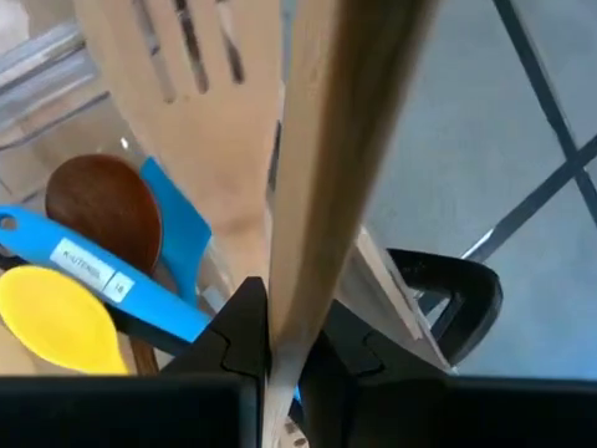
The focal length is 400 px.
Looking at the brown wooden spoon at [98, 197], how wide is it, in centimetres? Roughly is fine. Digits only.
4
